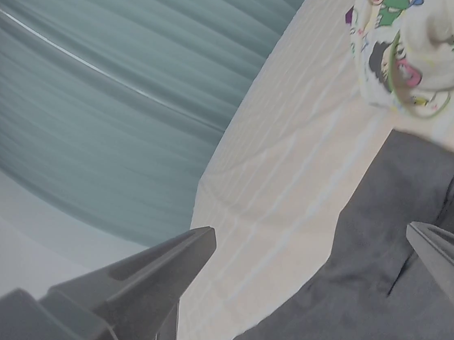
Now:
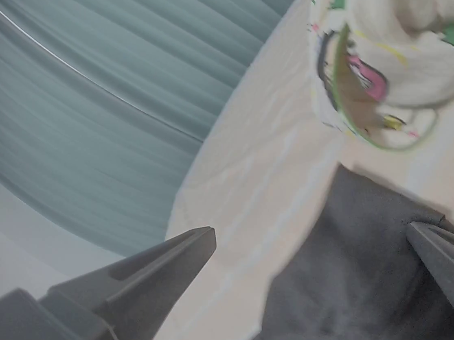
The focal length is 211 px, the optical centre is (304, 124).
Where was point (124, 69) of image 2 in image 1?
[142, 64]
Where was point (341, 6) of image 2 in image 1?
[389, 24]
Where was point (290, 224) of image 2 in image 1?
[345, 180]
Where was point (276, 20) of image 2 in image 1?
[291, 13]
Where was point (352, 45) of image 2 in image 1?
[400, 53]
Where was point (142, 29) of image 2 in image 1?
[159, 24]
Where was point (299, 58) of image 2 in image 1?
[329, 51]
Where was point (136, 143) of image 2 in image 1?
[156, 135]
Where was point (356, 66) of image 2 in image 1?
[403, 66]
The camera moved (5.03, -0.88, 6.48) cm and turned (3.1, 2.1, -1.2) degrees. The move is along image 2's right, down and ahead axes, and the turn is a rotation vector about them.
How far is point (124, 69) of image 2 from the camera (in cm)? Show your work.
Match in image 1: (142, 64)
Lens distortion: too large to triangulate
Depth ≈ 106.0 cm
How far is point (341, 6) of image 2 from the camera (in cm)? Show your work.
Match in image 1: (389, 24)
Lens distortion: too large to triangulate
Depth ≈ 11.6 cm
